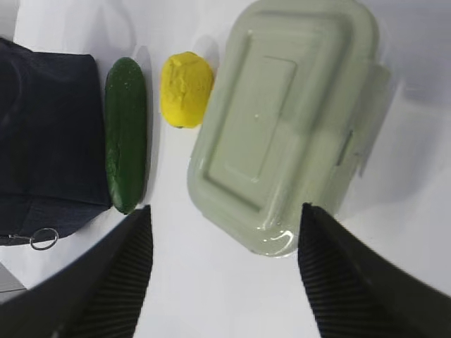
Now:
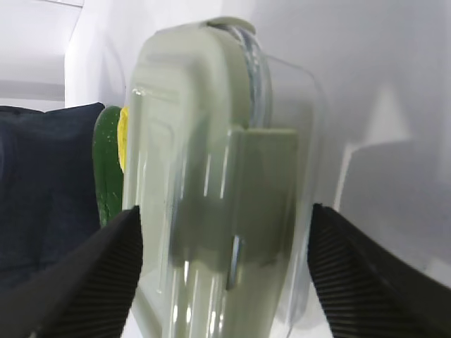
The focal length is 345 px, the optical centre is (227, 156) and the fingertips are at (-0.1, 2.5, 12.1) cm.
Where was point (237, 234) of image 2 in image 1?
[354, 129]
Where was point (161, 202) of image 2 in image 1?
[271, 114]
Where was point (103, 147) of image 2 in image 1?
[120, 92]
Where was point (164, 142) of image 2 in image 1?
[282, 72]
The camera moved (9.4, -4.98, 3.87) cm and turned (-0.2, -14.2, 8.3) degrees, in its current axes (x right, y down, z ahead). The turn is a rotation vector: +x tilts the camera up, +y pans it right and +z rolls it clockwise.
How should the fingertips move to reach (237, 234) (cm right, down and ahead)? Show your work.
Match in image 1: (354, 129)
Lens distortion: small
With the camera's turn undone = (354, 129) rotated by (0.2, 14.2, -8.3) degrees = (457, 97)
Parallax in x = 457 - 237 = 220 px
Pixels from centre = 457 - 227 = 230 px
Depth = (focal length * move right - pixels from centre * move ahead) / parallax = (345 * 9.4 - 230 * 3.87) / 220 = (3243 - 890.1) / 220 = 2352.9 / 220 = 10.7 cm
Right of the camera = (x - centre x) * depth / focal length = (237 - 227) * 10.7 / 345 = 0.3 cm
Down from the camera = (y - centre y) * depth / focal length = (234 - 156) * 10.7 / 345 = 2.4 cm
From the fingertips = (right, down, depth) - fingertips = (0.3, 2.4, 10.7) - (-0.1, 2.5, 12.1) = (0.4, -0.1, -1.4) cm
Between the fingers? yes
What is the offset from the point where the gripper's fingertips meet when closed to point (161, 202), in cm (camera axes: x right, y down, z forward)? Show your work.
Match in image 1: (271, 114)
Lens distortion: small
With the camera's turn undone = (271, 114) rotated by (0.2, 14.2, -8.3) degrees = (355, 97)
Parallax in x = 355 - 161 = 194 px
Pixels from centre = 355 - 227 = 128 px
Depth = (focal length * move right - pixels from centre * move ahead) / parallax = (345 * 9.4 - 128 * 3.87) / 194 = (3243 - 495.36) / 194 = 2747.64 / 194 = 14.2 cm
Right of the camera = (x - centre x) * depth / focal length = (161 - 227) * 14.2 / 345 = -2.7 cm
Down from the camera = (y - centre y) * depth / focal length = (202 - 156) * 14.2 / 345 = 1.9 cm
From the fingertips = (right, down, depth) - fingertips = (-2.7, 1.9, 14.2) - (-0.1, 2.5, 12.1) = (-2.6, -0.6, 2.1) cm
Between the fingers? no
